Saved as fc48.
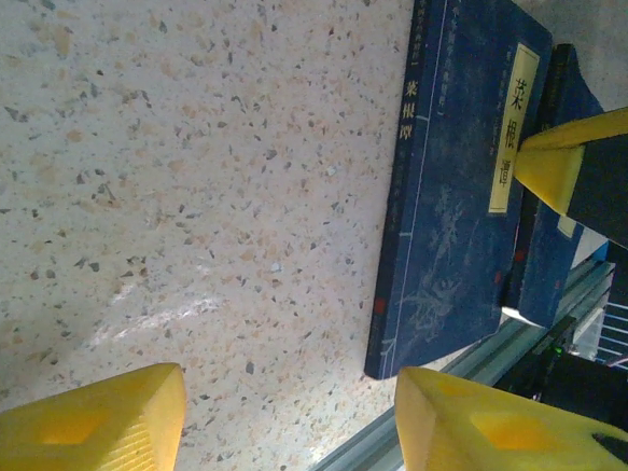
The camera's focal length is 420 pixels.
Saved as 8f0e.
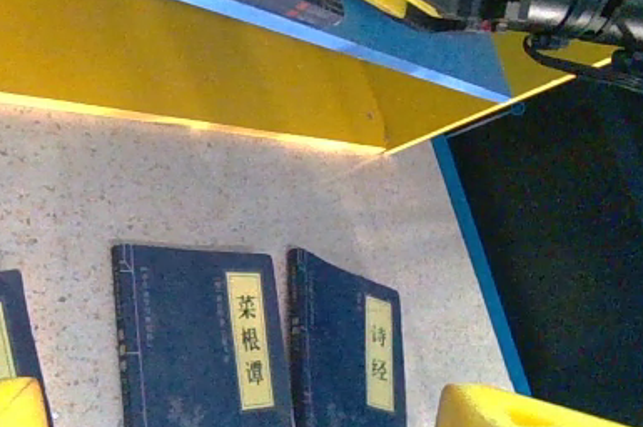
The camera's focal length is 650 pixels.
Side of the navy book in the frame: left.
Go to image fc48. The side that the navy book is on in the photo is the right.
